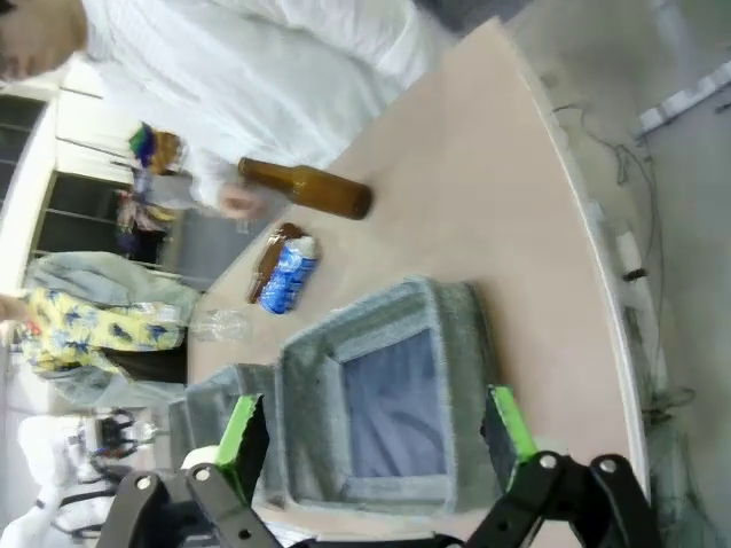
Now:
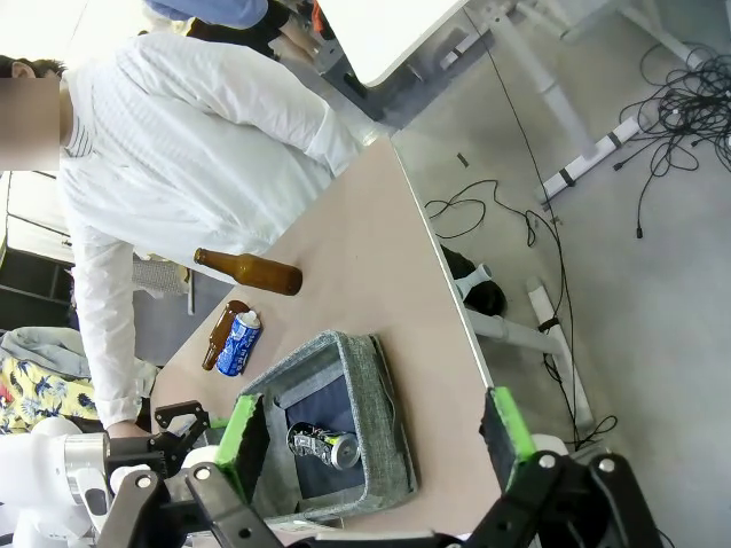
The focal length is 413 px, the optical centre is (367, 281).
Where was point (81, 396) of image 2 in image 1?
[113, 325]
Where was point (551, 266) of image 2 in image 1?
[642, 210]
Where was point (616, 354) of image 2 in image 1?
[704, 320]
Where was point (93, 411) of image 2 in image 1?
[125, 341]
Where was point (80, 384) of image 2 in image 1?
[114, 313]
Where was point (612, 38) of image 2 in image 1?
out of view
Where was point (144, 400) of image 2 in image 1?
[184, 329]
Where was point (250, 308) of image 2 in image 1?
[305, 234]
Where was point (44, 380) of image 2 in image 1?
[72, 309]
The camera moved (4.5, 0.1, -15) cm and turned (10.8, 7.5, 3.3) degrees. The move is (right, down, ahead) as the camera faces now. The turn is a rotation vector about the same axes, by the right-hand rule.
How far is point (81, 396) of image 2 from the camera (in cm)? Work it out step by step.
In image 1: (113, 325)
Lens distortion: too large to triangulate
Depth: about 114.7 cm
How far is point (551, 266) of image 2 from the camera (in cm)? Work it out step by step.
In image 1: (642, 210)
Lens distortion: too large to triangulate
Depth: about 128.9 cm
